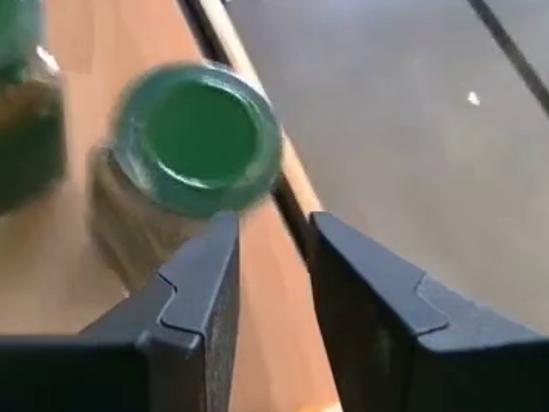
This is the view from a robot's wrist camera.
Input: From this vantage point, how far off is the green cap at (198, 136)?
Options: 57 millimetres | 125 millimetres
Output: 125 millimetres
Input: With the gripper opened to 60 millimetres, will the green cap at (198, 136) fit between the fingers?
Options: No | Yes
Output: Yes
